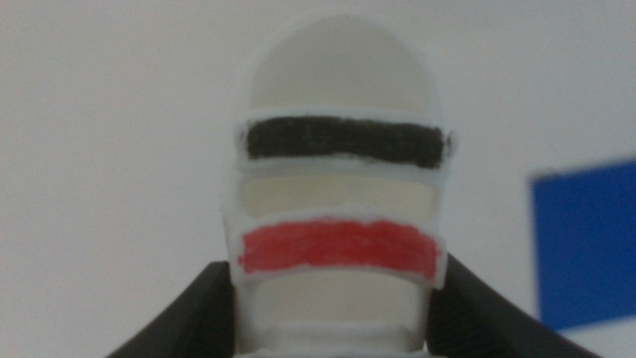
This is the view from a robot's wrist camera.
Operator: Report the point-to-point distance between the point at (530, 52) and the shoe @ (338, 149).
Robot: 178 millimetres
Operator: Is the distance from the camera to the point at (530, 52) greater than the distance to the point at (316, 343)? Answer yes or no.
Robot: yes
Operator: Looking at this photo, what's the depth of the shoe @ (338, 149)?
Robot: 91 millimetres
